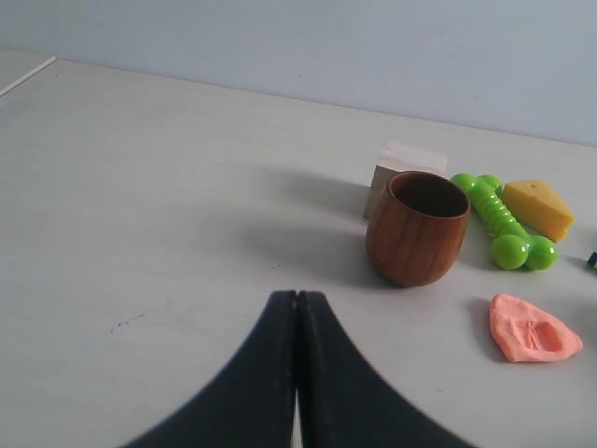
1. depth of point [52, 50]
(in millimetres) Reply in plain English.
I'd estimate 655 mm.
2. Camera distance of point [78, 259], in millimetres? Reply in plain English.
Depth: 355 mm.
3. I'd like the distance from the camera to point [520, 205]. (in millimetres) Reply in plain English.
About 481 mm from the camera.
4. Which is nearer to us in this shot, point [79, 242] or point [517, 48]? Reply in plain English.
Pretty sure it's point [79, 242].
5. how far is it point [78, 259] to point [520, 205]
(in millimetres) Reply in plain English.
That's roughly 420 mm.
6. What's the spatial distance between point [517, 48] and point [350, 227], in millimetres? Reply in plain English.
About 368 mm apart.
